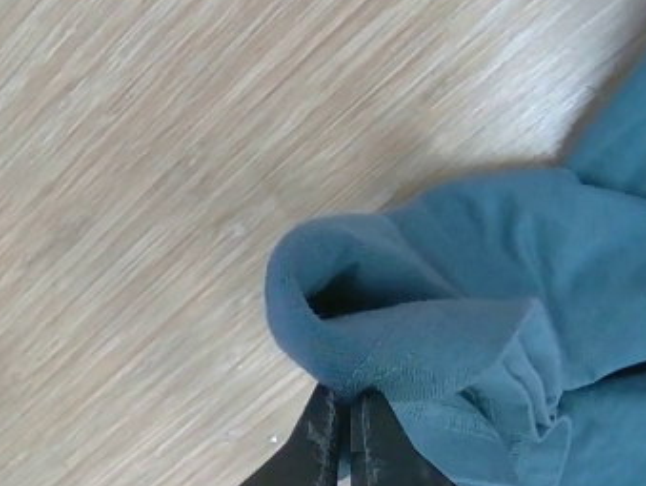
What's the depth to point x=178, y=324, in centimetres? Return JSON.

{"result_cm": 33.0}

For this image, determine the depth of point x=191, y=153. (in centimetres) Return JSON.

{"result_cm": 31.0}

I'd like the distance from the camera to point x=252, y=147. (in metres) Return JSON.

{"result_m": 0.305}

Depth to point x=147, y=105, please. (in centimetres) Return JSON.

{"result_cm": 30.9}

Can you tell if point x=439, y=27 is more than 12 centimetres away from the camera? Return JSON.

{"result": true}

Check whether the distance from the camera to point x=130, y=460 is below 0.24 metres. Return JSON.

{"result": false}

